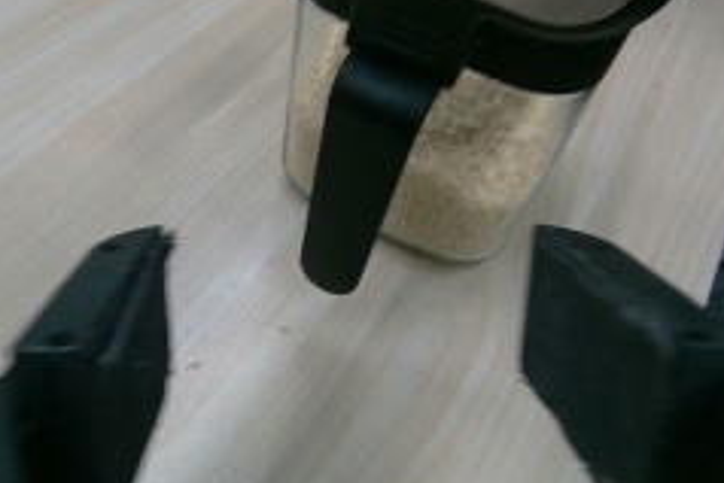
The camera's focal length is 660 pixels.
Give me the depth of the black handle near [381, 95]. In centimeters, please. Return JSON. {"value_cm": 12.5}
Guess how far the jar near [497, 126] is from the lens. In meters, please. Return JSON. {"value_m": 0.151}
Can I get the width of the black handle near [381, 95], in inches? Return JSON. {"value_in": 0.7}
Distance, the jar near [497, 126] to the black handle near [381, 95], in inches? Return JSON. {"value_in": 1.5}
